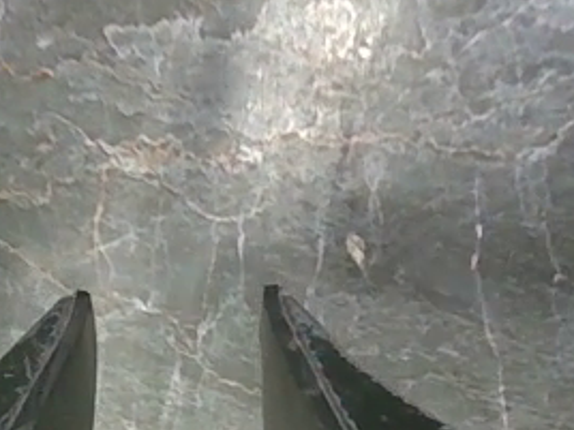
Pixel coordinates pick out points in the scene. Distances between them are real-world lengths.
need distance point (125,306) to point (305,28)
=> From point (125,306) to point (305,28) it is 0.064 metres.
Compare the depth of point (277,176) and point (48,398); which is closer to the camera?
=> Out of point (277,176) and point (48,398), closest to the camera is point (48,398).
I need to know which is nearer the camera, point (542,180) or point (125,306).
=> Between point (542,180) and point (125,306), the lens is nearest to point (542,180).
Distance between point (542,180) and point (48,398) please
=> distance from point (542,180) to point (48,398) is roughly 0.082 metres
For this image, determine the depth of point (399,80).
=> The estimated depth of point (399,80) from the camera is 0.149 metres.
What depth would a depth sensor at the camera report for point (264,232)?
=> From the viewpoint of this photo, point (264,232) is 0.163 metres away.
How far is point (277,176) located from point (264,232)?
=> From point (277,176) to point (264,232) it is 0.010 metres.
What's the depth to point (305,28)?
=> The range from the camera to point (305,28) is 0.153 metres.
